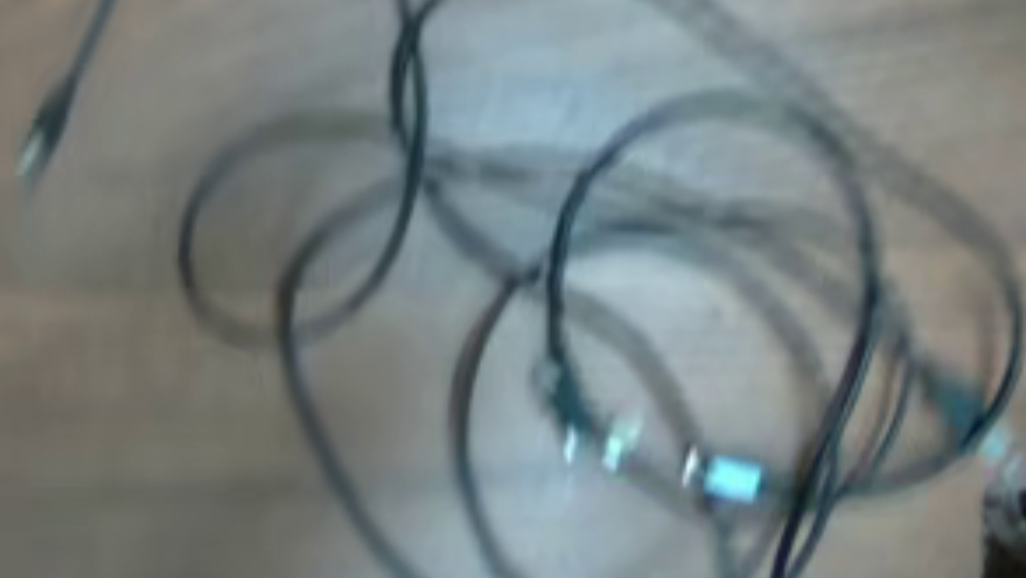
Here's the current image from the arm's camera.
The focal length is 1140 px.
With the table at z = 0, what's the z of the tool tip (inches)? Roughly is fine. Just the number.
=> 13
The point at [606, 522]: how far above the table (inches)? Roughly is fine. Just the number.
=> 0
